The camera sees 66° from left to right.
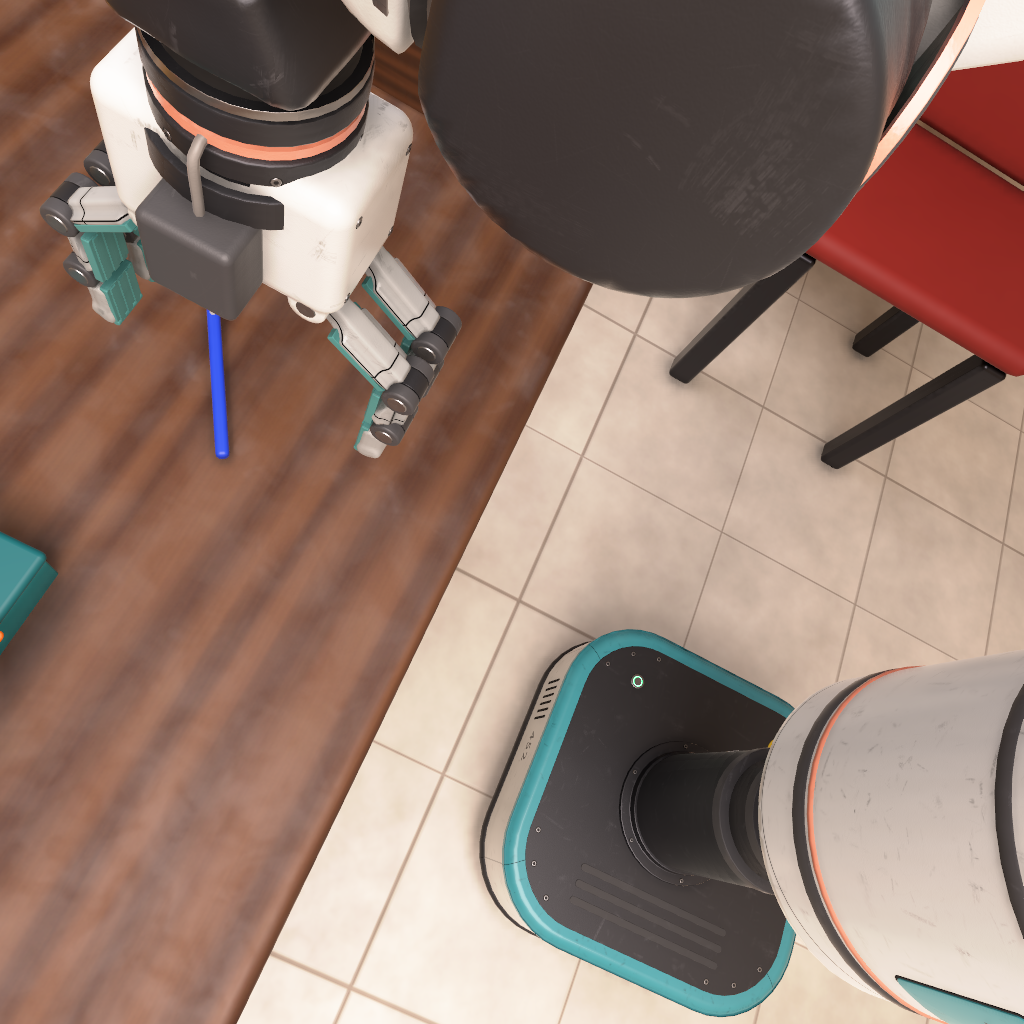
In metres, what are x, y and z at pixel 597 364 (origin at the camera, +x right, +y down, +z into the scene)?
(0.174, -0.301, 1.593)

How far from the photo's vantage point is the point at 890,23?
0.120m

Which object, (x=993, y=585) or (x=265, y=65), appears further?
(x=993, y=585)

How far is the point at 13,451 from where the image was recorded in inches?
21.68

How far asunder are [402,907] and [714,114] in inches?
49.58

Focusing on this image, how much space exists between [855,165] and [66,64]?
0.749m

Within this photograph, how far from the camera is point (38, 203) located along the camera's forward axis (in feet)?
2.007

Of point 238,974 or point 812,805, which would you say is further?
point 812,805

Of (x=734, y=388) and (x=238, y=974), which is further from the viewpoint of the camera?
(x=734, y=388)

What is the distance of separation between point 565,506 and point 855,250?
25.22 inches

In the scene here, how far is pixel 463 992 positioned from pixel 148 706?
891 mm

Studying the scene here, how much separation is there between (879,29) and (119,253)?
0.312 meters

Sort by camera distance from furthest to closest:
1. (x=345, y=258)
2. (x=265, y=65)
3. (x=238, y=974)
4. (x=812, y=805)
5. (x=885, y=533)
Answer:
(x=885, y=533) → (x=812, y=805) → (x=238, y=974) → (x=345, y=258) → (x=265, y=65)

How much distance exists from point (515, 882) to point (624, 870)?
0.159 m

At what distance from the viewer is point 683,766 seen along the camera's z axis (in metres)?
1.049

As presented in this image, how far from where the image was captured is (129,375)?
0.590 metres

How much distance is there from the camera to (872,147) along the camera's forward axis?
0.131m

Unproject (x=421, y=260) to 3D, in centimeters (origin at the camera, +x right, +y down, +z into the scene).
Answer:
(-8.1, -22.4, 69.6)

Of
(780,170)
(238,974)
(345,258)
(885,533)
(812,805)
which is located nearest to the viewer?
(780,170)

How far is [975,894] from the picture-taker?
1.635 ft

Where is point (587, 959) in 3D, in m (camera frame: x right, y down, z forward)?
(0.102, 0.605, 1.057)

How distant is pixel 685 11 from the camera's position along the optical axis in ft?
0.400

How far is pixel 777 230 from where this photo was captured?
0.149 metres
